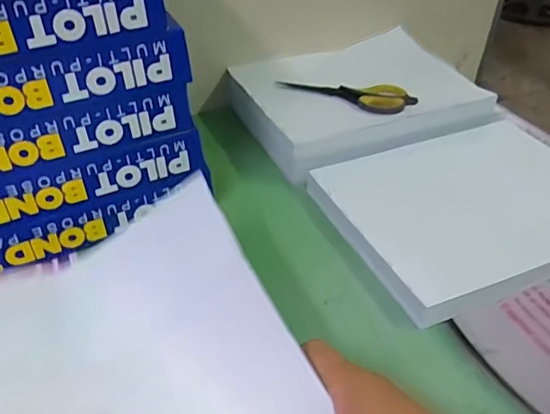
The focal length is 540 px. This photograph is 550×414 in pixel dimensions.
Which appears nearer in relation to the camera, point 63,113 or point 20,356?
point 20,356

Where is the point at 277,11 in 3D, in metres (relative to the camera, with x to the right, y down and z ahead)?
(0.003, -0.281, 0.771)

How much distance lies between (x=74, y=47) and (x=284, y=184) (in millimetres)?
280

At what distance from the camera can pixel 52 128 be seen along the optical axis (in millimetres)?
452

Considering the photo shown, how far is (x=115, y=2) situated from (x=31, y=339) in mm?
259

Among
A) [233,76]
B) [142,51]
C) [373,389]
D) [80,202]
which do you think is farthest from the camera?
[233,76]

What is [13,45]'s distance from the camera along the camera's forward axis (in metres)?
0.399

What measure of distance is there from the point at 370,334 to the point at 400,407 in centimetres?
12.7

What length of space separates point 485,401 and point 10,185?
1.384ft

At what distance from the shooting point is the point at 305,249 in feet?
1.732

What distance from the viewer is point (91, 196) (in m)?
0.505

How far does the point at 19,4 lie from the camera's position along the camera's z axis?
384 millimetres

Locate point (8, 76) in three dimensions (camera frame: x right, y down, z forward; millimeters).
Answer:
(-206, -101, 411)

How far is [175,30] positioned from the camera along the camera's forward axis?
0.444 metres

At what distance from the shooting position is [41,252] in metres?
0.512

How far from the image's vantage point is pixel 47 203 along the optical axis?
0.488 metres

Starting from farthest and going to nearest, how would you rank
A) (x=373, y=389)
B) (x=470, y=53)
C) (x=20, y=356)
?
(x=470, y=53)
(x=20, y=356)
(x=373, y=389)

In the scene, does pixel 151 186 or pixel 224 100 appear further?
pixel 224 100

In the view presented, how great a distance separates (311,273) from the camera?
501 millimetres

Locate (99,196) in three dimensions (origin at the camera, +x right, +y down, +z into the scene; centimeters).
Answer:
(-16.7, -1.0, 51.0)

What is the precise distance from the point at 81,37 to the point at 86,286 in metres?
0.194

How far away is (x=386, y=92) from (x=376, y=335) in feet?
1.054

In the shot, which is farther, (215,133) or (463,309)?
(215,133)
